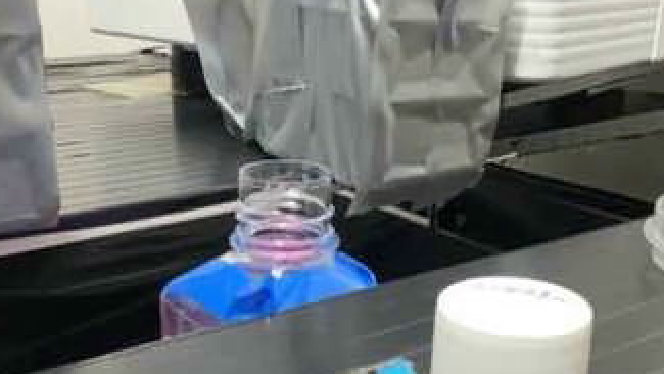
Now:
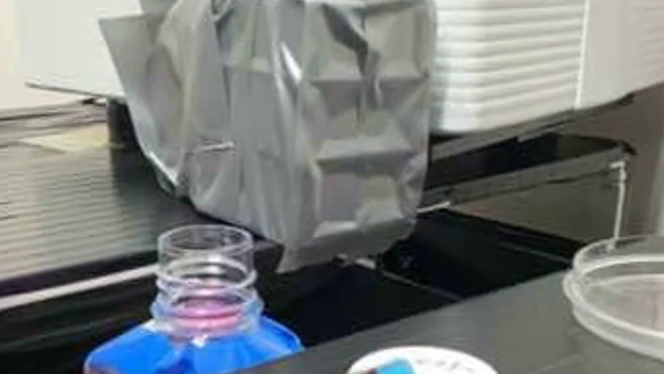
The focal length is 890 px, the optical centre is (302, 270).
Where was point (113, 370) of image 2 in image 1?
[190, 301]
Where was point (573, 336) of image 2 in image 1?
[652, 279]
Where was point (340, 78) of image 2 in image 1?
[417, 19]
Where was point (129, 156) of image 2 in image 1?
[192, 102]
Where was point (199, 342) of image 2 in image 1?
[277, 273]
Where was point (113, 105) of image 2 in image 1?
[177, 52]
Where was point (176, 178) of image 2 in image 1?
[244, 122]
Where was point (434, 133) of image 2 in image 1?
[507, 80]
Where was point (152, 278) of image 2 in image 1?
[230, 214]
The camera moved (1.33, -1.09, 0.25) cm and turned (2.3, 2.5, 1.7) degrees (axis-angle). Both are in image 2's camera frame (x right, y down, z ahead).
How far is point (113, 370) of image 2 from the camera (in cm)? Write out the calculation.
Same point in image 1: (190, 301)
Lens distortion: small
Without the rotation = (190, 301) rotated by (-2.3, -2.5, -1.7) degrees = (152, 341)
Shift in x = 152 - 113 = 39 px
Pixels from centre = 152 - 302 = -150 px
Depth = (focal length * move right - pixels from centre * move ahead) / shift = (890 * 1.33 - (-150) * 0.25) / 39 = (1183.7 - (-37.5)) / 39 = 1221.2 / 39 = 31.3 cm
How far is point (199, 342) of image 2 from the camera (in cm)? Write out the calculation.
Same point in image 1: (277, 273)
Lens distortion: small
Without the rotation = (277, 273) rotated by (-2.3, -2.5, -1.7) degrees = (239, 310)
Shift in x = 239 - 199 = 40 px
Pixels from centre = 239 - 302 = -63 px
Depth = (focal length * move right - pixels from centre * move ahead) / shift = (890 * 1.33 - (-63) * 0.25) / 40 = (1183.7 - (-15.75)) / 40 = 1199.45 / 40 = 30.0 cm
